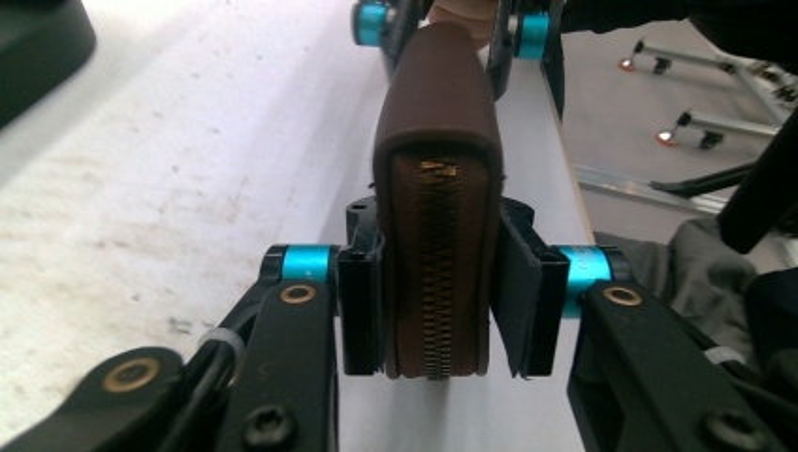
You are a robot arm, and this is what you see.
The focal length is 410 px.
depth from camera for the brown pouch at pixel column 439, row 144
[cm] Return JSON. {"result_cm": 7.6}
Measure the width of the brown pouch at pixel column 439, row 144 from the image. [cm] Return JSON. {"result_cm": 2.4}
